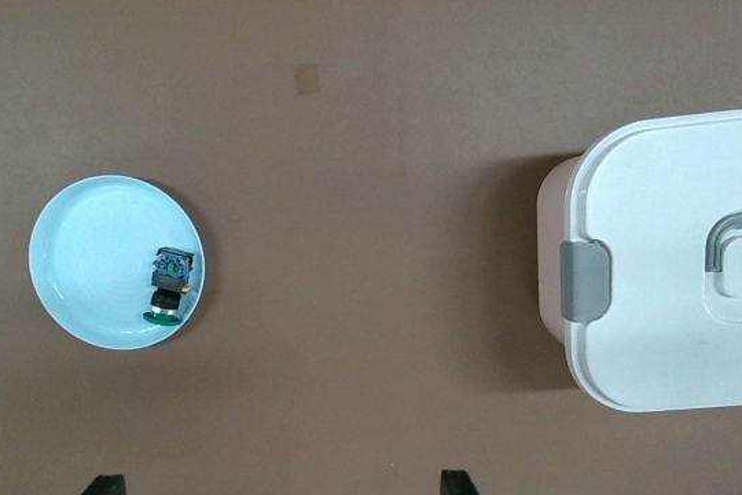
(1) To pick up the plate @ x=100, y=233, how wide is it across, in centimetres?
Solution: 19 cm
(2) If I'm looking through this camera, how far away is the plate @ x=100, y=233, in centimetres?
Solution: 57 cm
